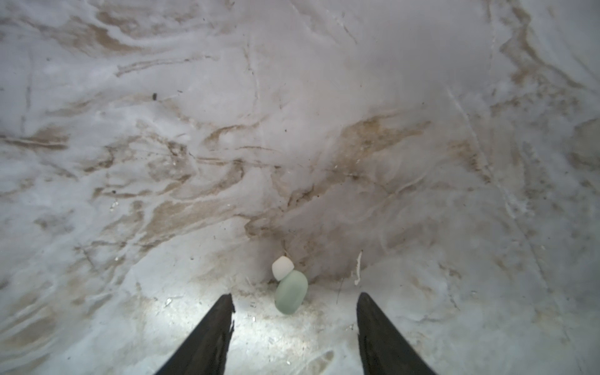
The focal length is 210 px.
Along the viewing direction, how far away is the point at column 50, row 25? 11.9 centimetres.
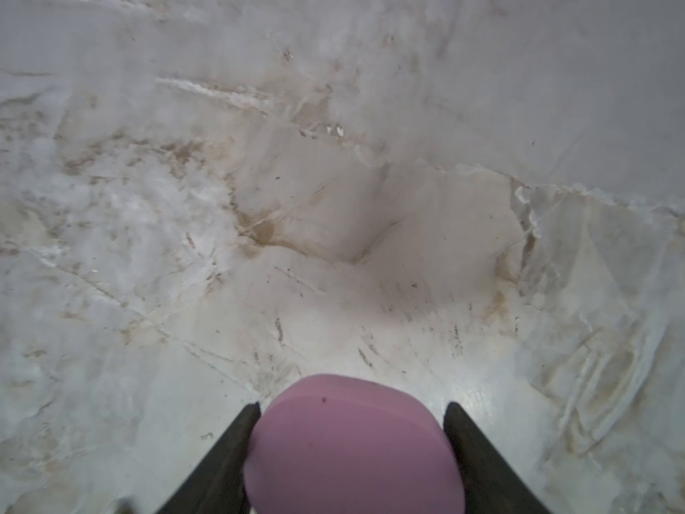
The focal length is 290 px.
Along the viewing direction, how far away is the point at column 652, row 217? 12.8 centimetres.
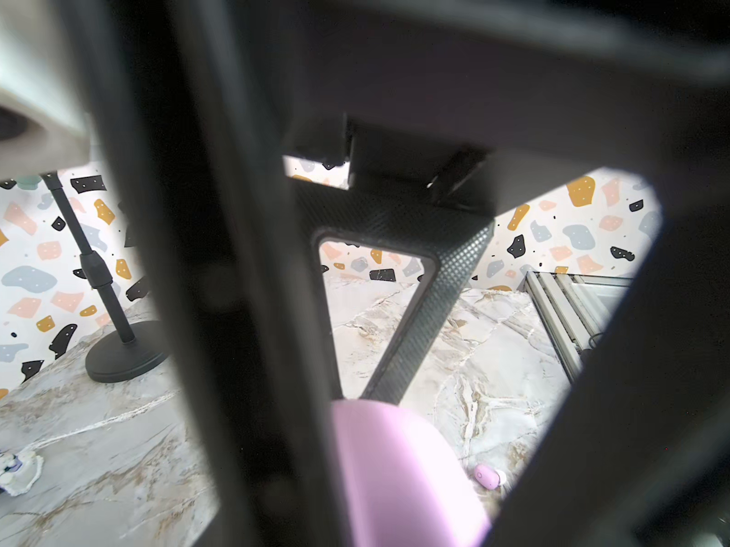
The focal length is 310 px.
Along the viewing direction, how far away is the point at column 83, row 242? 35.4 centimetres.
